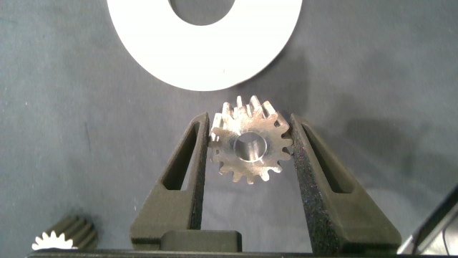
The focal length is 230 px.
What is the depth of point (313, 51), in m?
0.169
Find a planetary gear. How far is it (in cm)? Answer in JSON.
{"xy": [250, 145], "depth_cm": 12.6}
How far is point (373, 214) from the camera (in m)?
0.068
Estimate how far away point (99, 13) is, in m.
0.172
